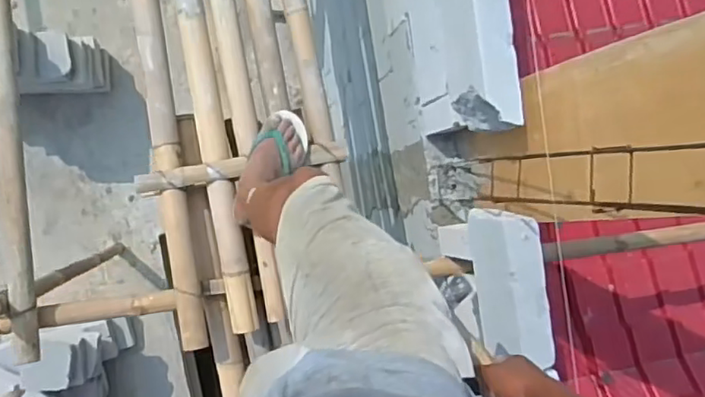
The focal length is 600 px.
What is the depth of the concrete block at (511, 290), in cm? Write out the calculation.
Edge pixels: (472, 210), (554, 367)
Real size ≈ 39.1 cm
Apparent size = √((554 - 472)² + (367 - 210)²) = 177 px
Distance = focal length · real size / apparent size = 600 · 39.1 / 177 = 132.5 cm
